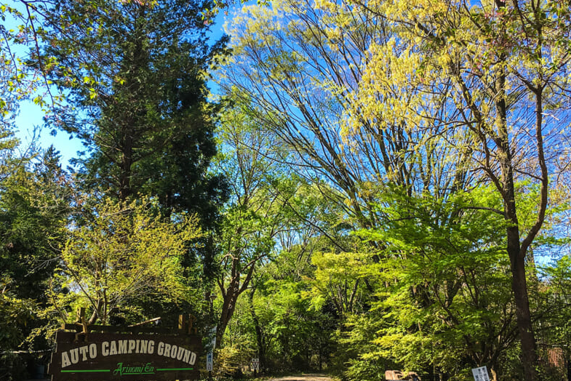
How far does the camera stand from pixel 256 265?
2385 cm

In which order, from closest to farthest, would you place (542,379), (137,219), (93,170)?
(542,379) → (137,219) → (93,170)

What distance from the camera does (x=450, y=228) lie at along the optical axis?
9600mm

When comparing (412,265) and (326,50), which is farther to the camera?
(326,50)

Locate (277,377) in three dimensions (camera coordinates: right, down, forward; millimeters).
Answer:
(-601, 13287, 32301)

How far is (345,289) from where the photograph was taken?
80.2 ft

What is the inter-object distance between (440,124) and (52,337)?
37.8 feet

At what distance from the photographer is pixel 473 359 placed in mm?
11895

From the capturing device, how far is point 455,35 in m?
7.60

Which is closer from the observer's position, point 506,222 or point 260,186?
point 506,222

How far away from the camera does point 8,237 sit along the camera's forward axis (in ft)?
49.8

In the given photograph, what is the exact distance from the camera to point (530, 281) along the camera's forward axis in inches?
464

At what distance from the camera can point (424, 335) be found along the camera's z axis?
1144 cm

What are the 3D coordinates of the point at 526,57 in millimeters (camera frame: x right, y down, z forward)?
(3489, -1930, 6423)

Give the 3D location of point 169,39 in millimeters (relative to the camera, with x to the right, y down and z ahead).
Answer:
(-4630, -6000, 17143)

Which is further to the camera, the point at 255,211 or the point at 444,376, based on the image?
the point at 255,211

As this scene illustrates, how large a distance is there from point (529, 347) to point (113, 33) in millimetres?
15654

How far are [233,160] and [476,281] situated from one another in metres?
14.5

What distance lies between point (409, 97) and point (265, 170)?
14483mm

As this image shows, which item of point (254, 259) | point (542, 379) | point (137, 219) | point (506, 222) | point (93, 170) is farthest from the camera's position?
point (254, 259)

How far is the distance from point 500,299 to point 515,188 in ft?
9.47

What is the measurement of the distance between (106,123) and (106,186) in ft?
7.90

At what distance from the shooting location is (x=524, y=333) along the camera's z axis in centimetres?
884
